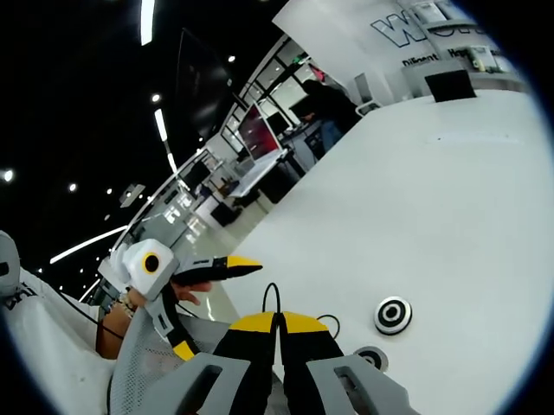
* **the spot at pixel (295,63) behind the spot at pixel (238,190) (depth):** 181.8 centimetres
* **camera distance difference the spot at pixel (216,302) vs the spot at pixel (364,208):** 170.2 centimetres
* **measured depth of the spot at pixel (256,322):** 8.2 centimetres
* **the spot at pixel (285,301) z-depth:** 28.1 centimetres
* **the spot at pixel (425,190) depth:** 24.2 centimetres
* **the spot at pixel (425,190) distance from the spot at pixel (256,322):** 32.9 centimetres
